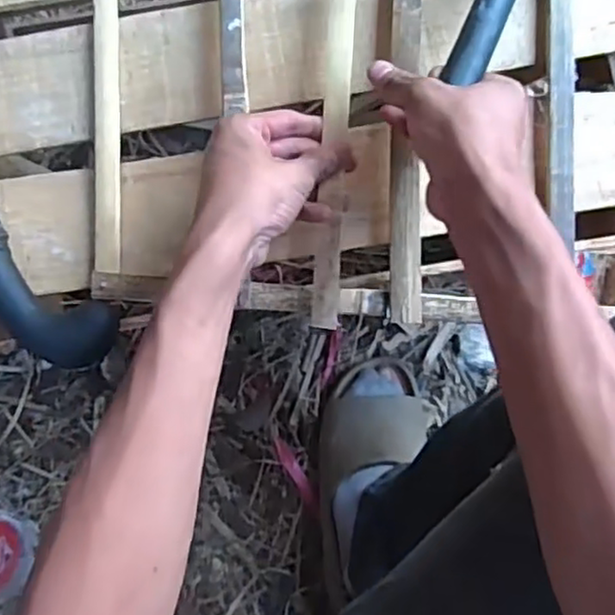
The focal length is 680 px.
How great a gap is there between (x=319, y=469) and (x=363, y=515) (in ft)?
0.337

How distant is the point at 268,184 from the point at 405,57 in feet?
0.545

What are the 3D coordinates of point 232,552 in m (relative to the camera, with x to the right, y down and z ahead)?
(-0.083, 0.256, 0.779)

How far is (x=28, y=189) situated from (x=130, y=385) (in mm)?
209

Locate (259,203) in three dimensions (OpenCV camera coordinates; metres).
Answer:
(-0.029, -0.063, 0.390)

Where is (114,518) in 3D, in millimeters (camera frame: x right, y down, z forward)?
(-97, 101, 354)

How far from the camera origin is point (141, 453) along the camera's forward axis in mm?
362

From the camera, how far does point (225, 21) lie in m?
0.465

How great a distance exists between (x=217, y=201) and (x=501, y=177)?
6.24 inches

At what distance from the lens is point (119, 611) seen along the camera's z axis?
0.351 metres

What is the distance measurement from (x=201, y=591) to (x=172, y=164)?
1.582 feet

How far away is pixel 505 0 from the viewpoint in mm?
422

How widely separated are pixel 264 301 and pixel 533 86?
25.4cm

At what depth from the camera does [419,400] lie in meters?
0.797

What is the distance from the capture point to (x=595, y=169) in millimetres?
498

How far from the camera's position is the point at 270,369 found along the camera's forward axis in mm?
802

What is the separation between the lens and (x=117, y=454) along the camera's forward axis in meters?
0.360

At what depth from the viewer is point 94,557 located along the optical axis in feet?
1.140
